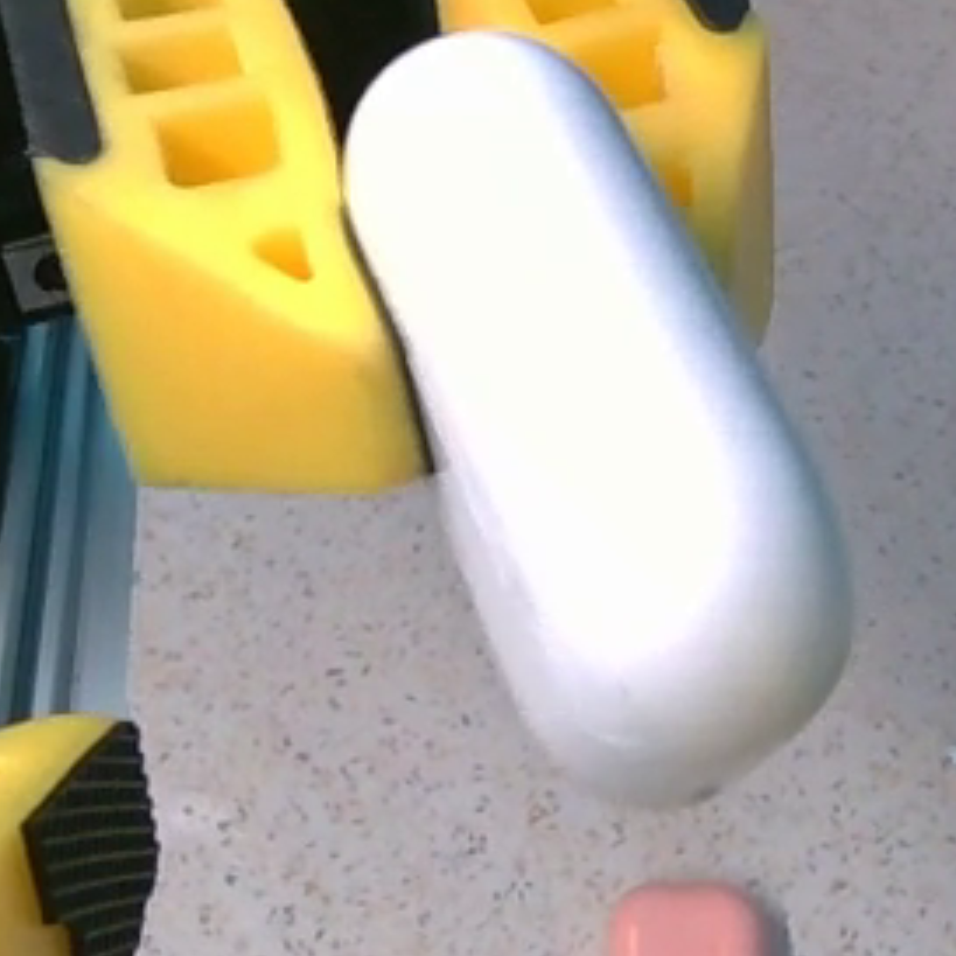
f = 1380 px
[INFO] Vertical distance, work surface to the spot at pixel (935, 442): 0.0 inches
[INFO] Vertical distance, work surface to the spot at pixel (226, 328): 13.1 inches
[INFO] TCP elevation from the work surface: 12.8 inches
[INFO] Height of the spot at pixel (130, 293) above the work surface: 13.1 inches
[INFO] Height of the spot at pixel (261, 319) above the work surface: 13.2 inches
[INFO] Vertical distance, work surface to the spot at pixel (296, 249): 13.2 inches
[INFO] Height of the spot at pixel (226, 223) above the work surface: 13.3 inches
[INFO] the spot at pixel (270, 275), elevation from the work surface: 13.2 inches
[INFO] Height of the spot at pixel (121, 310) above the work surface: 13.0 inches
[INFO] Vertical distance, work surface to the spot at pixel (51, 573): 0.0 inches
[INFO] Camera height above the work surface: 16.4 inches
